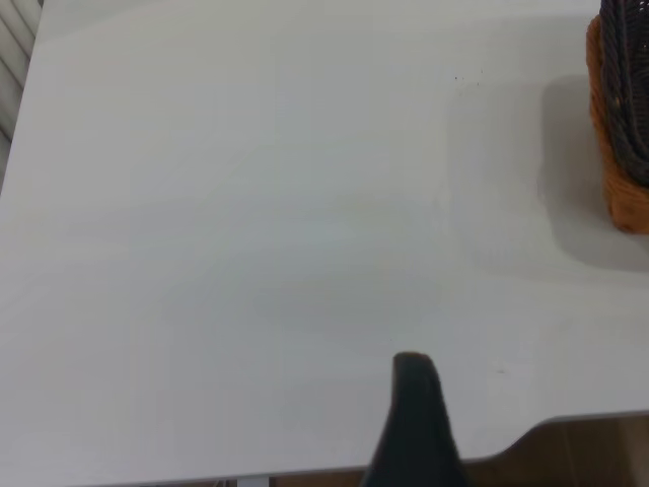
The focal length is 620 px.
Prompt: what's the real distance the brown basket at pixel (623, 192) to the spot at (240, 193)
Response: ~310 millimetres

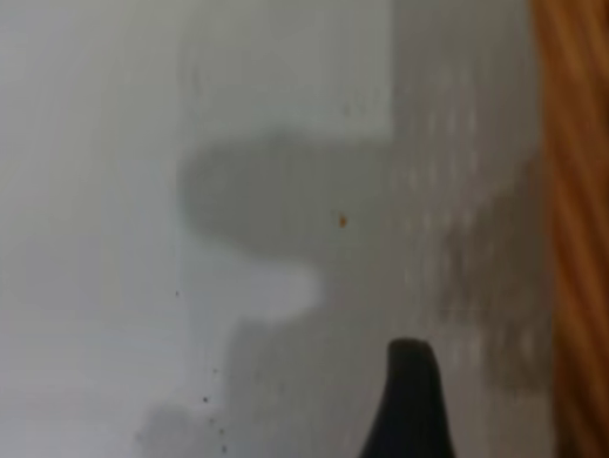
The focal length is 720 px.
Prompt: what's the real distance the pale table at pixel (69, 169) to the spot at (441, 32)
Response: ~103 millimetres

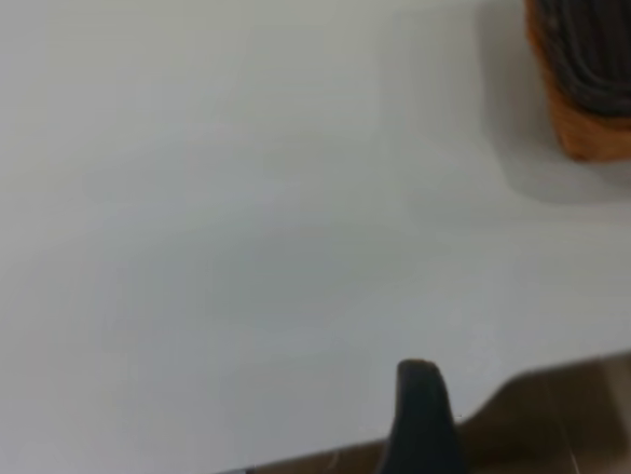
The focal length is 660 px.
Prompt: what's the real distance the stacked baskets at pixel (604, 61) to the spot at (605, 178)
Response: ~113 millimetres

